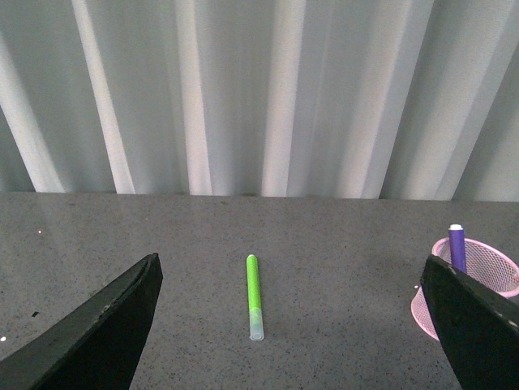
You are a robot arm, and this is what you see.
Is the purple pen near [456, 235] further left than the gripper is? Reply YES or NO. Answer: NO
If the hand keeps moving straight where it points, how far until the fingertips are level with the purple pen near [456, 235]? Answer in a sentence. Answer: The fingertips would draw level with the purple pen near [456, 235] after a forward move of 23.2 centimetres.
